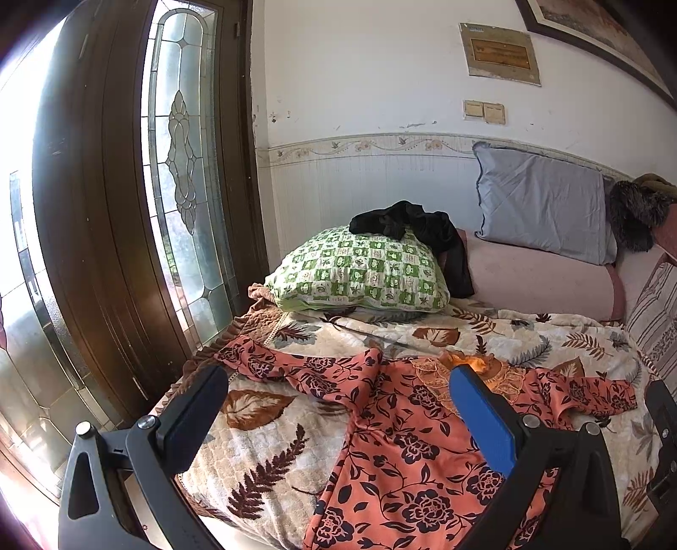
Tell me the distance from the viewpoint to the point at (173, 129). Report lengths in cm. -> 68.5 cm
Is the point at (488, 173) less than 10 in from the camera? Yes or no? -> no
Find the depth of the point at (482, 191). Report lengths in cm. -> 78.8 cm
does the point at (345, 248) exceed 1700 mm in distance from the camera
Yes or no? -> no
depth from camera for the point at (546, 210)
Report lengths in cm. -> 66.9 cm
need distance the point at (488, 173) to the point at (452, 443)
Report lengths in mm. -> 855 mm
